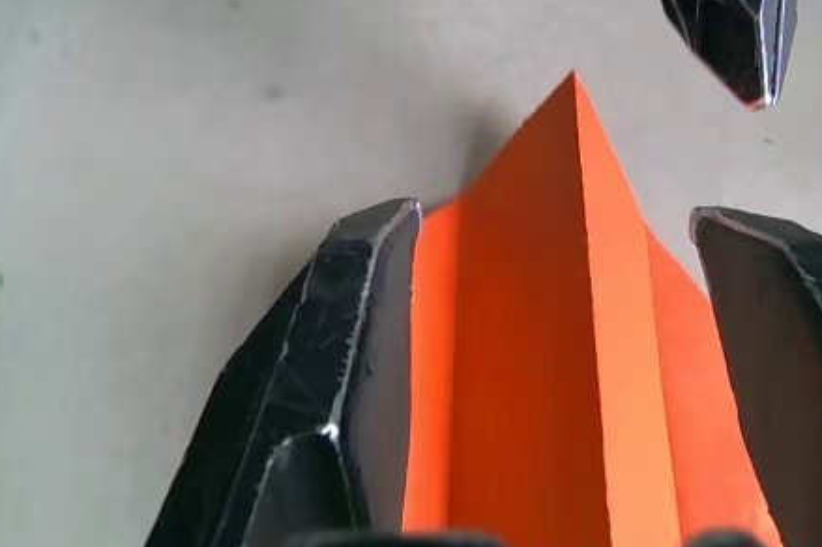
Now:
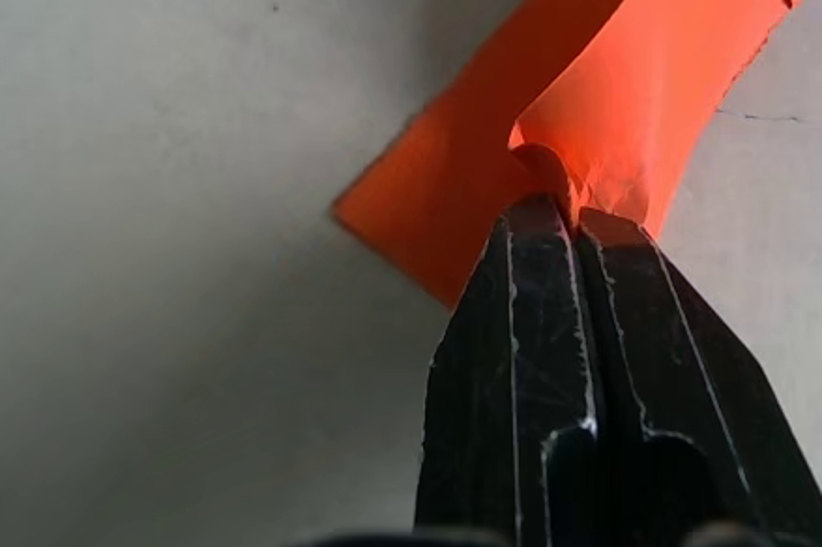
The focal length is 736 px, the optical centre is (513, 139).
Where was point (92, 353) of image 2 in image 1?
out of view
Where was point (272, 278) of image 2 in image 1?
out of view
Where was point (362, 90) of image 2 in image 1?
hidden
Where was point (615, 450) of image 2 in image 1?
on the gripper
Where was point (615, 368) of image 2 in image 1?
on the gripper
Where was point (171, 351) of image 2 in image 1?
out of view
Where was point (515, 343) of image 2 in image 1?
on the gripper
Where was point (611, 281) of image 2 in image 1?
on the gripper
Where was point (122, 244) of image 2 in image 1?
out of view
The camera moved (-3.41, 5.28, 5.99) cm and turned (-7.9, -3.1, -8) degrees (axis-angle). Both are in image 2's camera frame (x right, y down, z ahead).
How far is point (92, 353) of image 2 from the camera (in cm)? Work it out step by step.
Same point in image 1: out of view, so can't triangulate
Depth by eye ≈ 7.8 cm
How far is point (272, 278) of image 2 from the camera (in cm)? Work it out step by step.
Same point in image 1: out of view, so can't triangulate
Depth by eye ≈ 8.9 cm
